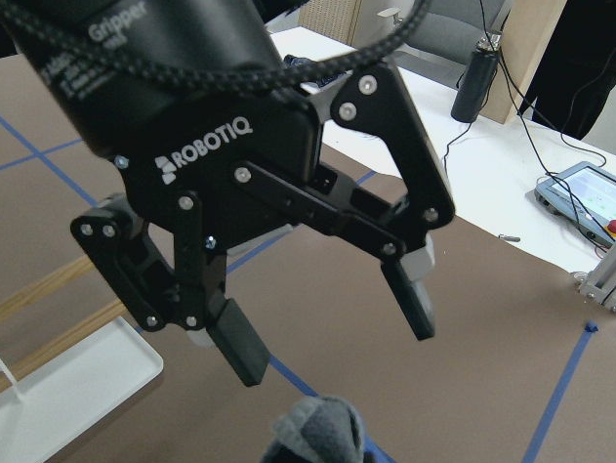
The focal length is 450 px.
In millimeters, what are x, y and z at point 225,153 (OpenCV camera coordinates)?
(-28, -26, 154)

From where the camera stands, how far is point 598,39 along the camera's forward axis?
121.7cm

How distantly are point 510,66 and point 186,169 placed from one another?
121.4 centimetres

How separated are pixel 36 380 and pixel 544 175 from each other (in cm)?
106.1

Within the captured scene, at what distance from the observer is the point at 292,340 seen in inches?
20.85

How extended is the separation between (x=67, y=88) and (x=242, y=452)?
1.280 ft

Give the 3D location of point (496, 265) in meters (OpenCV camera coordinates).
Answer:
(0.275, 0.049, 0.659)

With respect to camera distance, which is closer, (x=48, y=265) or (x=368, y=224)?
(x=368, y=224)

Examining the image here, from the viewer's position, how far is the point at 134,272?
185mm

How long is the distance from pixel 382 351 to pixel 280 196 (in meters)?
0.41

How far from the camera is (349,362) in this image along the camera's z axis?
0.52 metres

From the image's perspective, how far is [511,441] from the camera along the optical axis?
465 mm

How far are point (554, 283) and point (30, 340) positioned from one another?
0.67 metres

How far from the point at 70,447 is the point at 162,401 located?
8.8cm

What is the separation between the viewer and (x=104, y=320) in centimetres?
41.3

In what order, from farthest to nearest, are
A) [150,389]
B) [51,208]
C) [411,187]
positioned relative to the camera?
[51,208] → [150,389] → [411,187]

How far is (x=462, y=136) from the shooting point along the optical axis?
116.0 cm

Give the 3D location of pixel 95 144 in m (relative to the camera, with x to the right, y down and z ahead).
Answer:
(-0.068, -0.028, 0.144)

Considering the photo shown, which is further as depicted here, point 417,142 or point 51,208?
point 51,208

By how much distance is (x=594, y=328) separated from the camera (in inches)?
23.00

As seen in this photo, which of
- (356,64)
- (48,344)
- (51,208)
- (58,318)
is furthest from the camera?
(51,208)

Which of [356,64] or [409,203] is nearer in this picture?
[356,64]

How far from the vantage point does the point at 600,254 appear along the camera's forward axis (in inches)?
34.15
